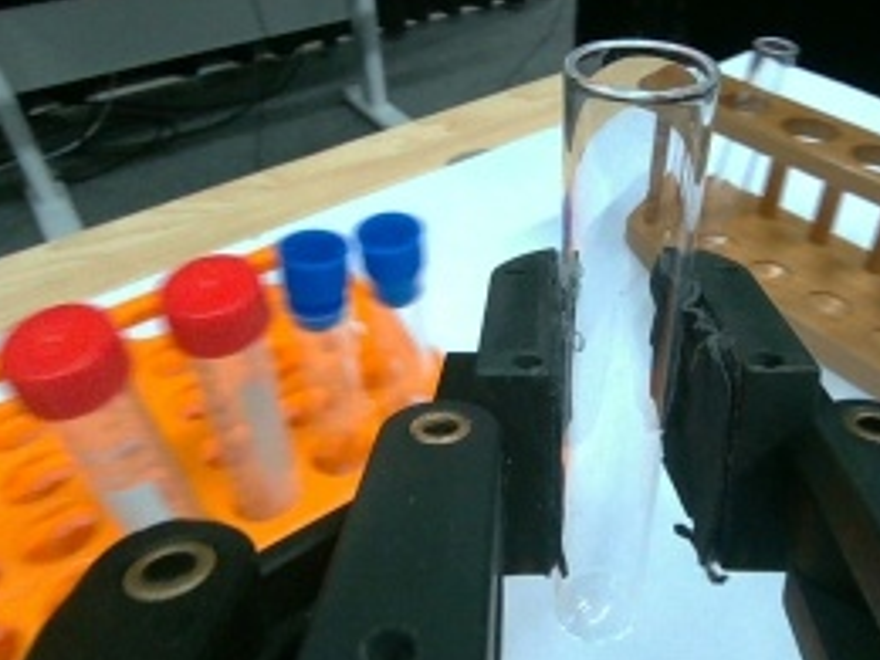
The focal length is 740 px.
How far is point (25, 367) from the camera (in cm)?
12.9
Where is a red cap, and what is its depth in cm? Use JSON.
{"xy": [62, 353], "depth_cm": 13.1}
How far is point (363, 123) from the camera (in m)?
1.822
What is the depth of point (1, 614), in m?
0.166
